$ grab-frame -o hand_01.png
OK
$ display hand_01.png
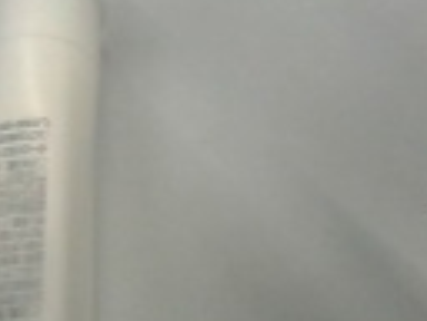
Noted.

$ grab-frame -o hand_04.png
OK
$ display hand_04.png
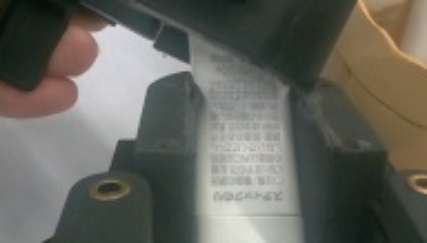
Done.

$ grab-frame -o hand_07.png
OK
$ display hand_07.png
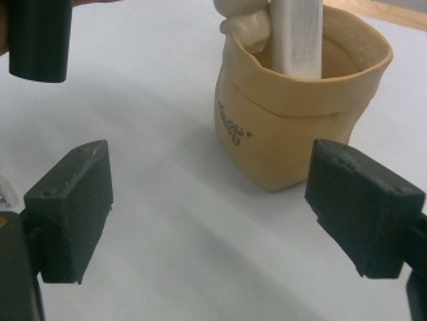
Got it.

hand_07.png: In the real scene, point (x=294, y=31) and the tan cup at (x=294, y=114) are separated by 0.046m, point to point.
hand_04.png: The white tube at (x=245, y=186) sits 0.083m from the camera.
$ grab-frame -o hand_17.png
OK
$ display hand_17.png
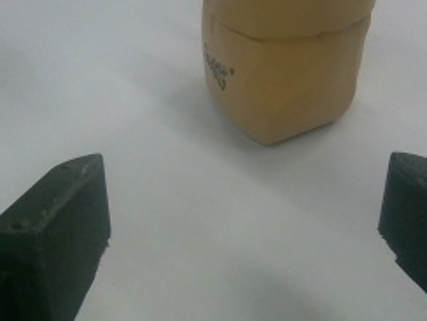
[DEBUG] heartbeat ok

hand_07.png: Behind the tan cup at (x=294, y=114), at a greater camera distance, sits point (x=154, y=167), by 0.056m.
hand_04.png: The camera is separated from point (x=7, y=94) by 0.148m.
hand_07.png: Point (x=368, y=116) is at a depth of 0.217m.
